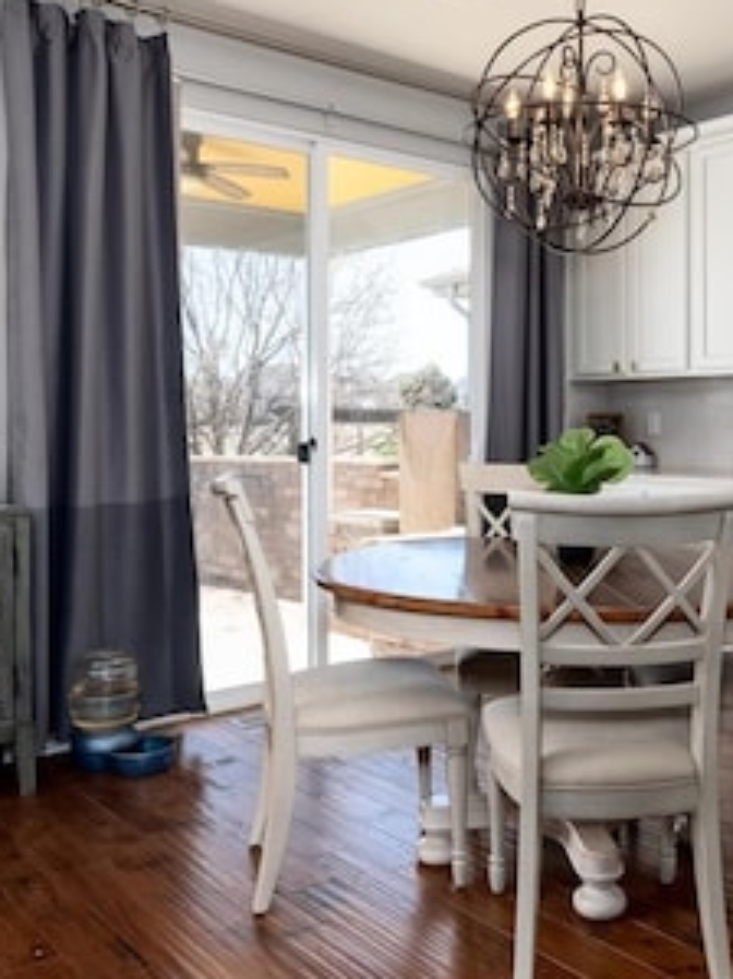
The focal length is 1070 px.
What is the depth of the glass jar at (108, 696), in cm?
361.4
